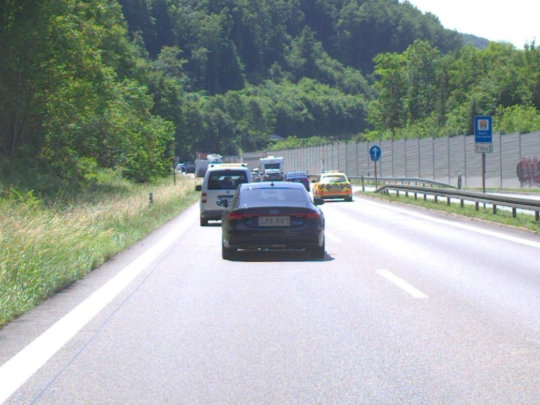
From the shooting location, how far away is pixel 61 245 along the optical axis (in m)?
24.1

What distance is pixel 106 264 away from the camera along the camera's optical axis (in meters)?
29.2

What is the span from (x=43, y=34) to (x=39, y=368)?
6651 cm

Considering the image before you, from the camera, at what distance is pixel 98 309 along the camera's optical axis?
20.3 meters

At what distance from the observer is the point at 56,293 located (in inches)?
853

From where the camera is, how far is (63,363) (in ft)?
47.5

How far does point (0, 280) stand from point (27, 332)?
2120 mm

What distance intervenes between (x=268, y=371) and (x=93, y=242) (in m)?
15.5

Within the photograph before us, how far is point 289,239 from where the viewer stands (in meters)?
31.1

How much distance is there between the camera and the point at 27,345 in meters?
16.1

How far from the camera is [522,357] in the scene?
15074 millimetres

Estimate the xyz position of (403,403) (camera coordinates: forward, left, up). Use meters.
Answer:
(11.84, -0.89, -1.33)

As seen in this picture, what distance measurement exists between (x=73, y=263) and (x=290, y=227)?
8.26 meters

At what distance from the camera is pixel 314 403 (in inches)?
467

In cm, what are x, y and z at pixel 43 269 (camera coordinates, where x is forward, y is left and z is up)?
(2138, 273, -81)

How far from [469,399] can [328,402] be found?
1042 millimetres

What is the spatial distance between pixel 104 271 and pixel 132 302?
7157mm

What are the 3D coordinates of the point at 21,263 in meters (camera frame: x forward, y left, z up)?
(22.35, 3.13, -0.76)
